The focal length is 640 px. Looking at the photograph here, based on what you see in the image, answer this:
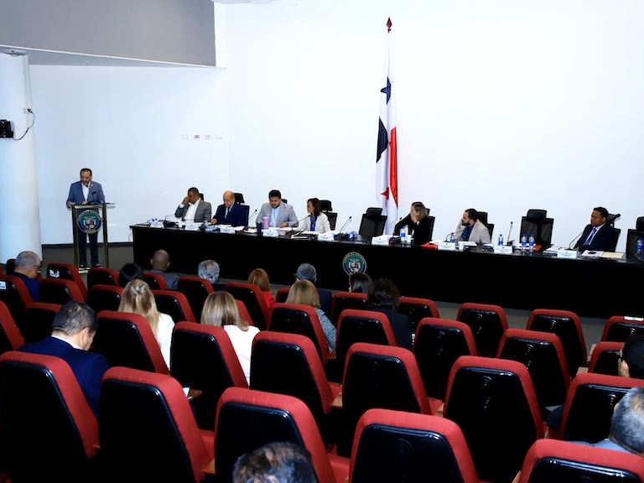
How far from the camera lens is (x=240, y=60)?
1132cm

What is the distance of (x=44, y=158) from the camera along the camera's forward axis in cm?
1149

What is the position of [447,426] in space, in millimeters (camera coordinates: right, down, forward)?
(357, 526, 1826)

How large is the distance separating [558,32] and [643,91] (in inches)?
57.1

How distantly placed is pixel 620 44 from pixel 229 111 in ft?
20.9

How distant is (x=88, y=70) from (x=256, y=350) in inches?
391

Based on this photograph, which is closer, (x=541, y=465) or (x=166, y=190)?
(x=541, y=465)

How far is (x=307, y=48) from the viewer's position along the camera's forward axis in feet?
35.5

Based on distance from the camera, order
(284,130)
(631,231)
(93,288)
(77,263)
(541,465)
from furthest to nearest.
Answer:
(284,130), (77,263), (631,231), (93,288), (541,465)

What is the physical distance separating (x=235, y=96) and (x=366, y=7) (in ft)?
9.17

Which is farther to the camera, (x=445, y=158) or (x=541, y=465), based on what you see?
(x=445, y=158)

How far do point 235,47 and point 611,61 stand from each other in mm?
6132

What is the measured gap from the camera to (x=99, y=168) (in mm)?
11623

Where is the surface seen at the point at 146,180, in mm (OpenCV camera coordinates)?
(-3208, -1110, 11745)

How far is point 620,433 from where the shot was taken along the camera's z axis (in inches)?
75.7

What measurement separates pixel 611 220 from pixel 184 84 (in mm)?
7469

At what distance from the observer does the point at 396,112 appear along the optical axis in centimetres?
1045

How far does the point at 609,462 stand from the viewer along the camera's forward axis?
1.61 meters

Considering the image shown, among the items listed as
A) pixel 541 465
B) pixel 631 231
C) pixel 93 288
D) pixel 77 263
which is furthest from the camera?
pixel 77 263

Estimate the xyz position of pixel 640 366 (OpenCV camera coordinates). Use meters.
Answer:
(1.33, 0.52, 2.68)

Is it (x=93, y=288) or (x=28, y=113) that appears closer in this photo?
(x=93, y=288)

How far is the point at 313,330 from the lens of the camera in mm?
3848

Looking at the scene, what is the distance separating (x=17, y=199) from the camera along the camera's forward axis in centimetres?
923
